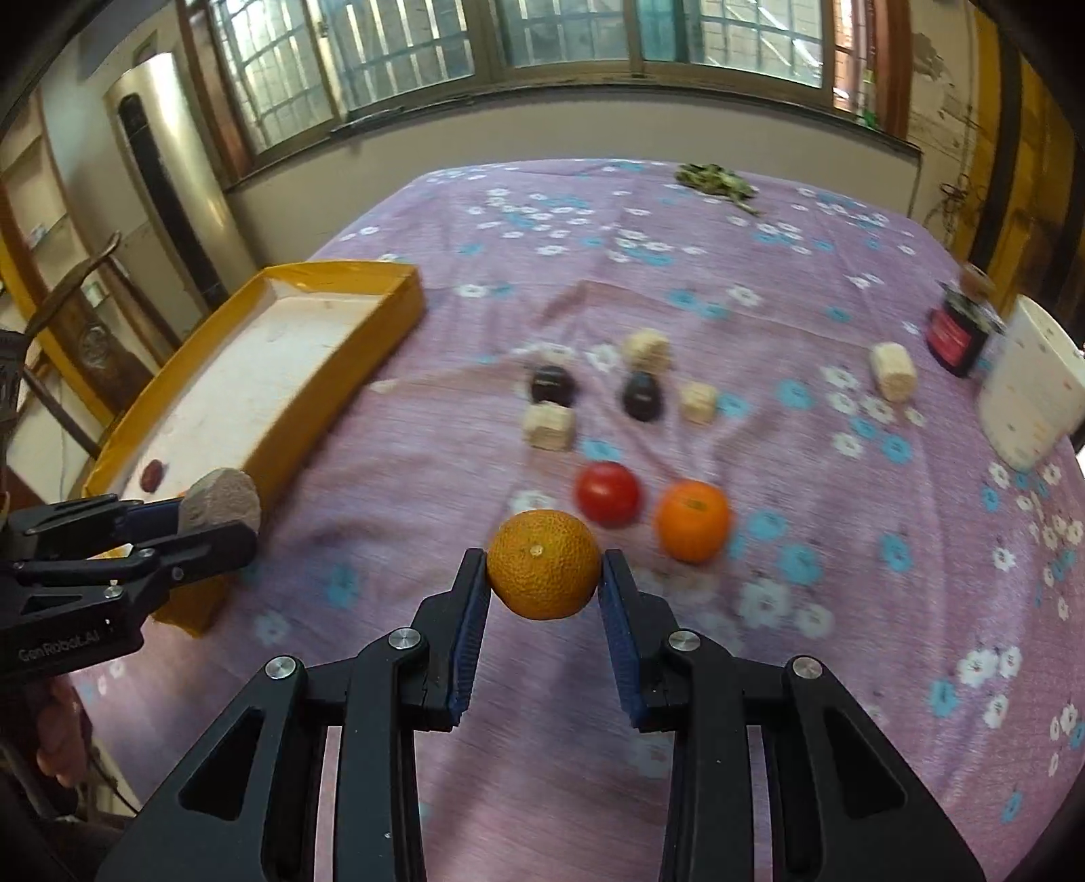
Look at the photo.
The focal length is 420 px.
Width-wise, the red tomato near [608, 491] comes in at 3 centimeters.
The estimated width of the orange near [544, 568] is 3 centimeters.
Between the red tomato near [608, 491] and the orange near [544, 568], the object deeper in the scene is the red tomato.
